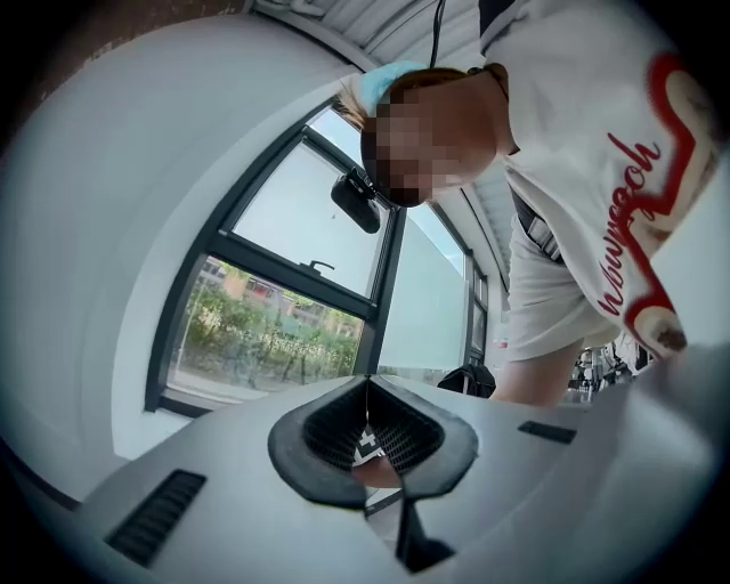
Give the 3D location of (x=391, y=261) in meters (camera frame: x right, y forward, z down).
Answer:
(0.174, 1.084, -0.185)

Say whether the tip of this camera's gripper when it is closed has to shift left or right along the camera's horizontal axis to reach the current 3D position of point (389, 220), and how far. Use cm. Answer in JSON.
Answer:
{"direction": "right", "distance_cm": 17.3}

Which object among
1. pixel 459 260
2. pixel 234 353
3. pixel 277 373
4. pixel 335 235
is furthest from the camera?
pixel 459 260

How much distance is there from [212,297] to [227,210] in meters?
0.349

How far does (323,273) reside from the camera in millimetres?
842

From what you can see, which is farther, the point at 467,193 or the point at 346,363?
the point at 467,193

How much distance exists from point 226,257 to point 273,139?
614 mm

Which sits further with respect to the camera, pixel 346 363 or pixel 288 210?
pixel 346 363

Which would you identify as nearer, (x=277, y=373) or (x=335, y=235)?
(x=277, y=373)

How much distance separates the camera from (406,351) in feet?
3.975

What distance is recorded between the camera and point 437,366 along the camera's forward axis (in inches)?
59.77

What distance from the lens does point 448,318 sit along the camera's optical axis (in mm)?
1732

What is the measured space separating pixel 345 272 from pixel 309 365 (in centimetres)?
52.2

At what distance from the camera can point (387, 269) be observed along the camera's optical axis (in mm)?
1060

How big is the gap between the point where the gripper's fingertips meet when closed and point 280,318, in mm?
738

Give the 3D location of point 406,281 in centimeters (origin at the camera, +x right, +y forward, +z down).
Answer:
(31.7, 127.5, -7.1)

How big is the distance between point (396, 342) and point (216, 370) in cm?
101.8

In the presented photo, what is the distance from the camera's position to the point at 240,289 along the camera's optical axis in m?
0.633

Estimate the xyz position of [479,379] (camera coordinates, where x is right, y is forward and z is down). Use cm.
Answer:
(71.3, 88.3, 55.1)

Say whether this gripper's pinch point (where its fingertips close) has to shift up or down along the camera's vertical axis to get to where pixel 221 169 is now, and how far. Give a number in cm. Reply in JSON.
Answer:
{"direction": "up", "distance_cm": 42.6}

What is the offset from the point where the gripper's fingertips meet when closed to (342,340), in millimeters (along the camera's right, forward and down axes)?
(-129, 821, 225)

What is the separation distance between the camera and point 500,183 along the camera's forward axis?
1584 mm

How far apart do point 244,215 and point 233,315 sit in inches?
16.88

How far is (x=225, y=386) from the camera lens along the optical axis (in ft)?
1.786

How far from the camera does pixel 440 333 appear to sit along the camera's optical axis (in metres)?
1.582

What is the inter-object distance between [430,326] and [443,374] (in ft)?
2.000

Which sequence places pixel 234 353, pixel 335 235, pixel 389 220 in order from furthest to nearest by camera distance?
1. pixel 389 220
2. pixel 335 235
3. pixel 234 353
